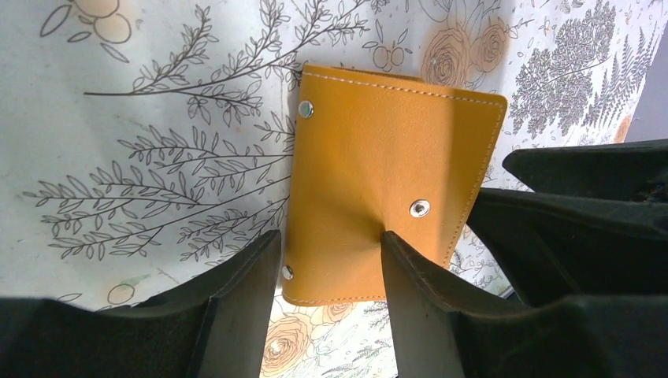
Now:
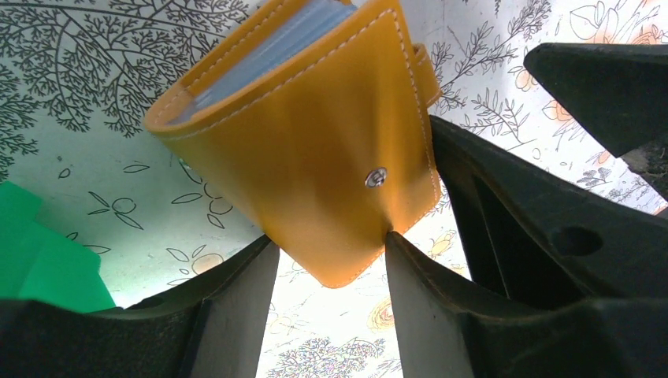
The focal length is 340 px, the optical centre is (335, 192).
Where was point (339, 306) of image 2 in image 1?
hidden
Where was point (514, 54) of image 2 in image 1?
[365, 27]
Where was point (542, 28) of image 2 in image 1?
[390, 1]
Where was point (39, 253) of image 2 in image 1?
out of view
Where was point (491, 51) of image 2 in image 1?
[336, 19]
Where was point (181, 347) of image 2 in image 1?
on the gripper
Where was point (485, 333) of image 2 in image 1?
on the gripper
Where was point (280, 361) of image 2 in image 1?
out of view
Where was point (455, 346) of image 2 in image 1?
on the gripper
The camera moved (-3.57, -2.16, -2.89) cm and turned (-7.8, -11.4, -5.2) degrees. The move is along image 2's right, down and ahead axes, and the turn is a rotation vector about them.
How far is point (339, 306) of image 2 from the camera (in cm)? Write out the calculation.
In image 1: hidden, so can't triangulate
Depth ≈ 19.4 cm
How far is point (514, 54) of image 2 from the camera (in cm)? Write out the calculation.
In image 1: (365, 27)
Lens distortion: small
With the camera's turn undone = (365, 27) rotated by (7.8, 11.4, 5.2) degrees = (460, -37)
Parallax in y = -37 - 54 = -91 px
Pixels from centre = -37 - 192 = -229 px
Depth = (focal length × move down - pixels from centre × move ahead) / parallax = (340 × (-2.16) - (-229) × (-2.89)) / (-91) = (-734.4 - 661.81) / (-91) = -1396.21 / (-91) = 15.3 cm
